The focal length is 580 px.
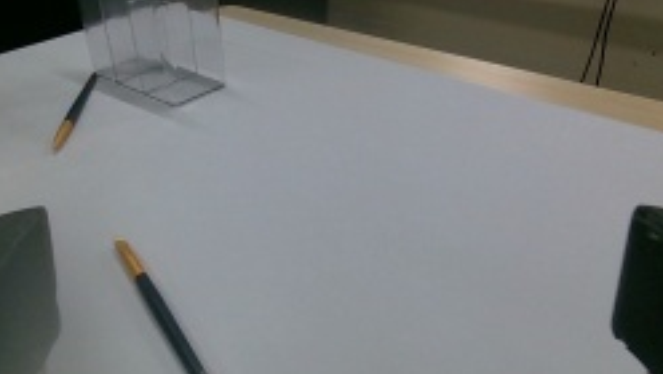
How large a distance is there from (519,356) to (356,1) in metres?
1.695

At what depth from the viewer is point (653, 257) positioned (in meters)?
0.077

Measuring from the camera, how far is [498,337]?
25.6 centimetres

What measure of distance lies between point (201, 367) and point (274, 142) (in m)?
0.204

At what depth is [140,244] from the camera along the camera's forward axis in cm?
31.3

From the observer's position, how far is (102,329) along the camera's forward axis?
10.21 inches

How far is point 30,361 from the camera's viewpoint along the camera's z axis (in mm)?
77

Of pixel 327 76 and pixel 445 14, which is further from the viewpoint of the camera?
pixel 445 14

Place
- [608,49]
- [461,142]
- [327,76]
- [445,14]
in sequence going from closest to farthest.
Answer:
[461,142], [327,76], [608,49], [445,14]

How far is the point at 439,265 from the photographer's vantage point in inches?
11.63

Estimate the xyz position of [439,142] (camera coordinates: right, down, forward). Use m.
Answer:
(0.073, -0.030, 0.405)

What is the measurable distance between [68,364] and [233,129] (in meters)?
0.224

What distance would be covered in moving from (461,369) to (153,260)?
6.38 inches

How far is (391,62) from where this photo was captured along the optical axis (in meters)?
0.530

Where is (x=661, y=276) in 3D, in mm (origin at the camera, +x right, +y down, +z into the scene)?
(41, 11, 76)

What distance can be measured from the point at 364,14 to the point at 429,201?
1.572m

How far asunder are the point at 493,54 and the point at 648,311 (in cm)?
164.4

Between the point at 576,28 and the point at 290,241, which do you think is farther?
the point at 576,28

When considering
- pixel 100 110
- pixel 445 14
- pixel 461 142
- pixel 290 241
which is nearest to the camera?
pixel 290 241

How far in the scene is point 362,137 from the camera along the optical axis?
41.2 cm

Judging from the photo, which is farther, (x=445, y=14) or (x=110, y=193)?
(x=445, y=14)

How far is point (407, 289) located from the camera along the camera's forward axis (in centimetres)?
28.2

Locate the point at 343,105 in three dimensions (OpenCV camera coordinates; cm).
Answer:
(0.8, -6.4, 45.8)
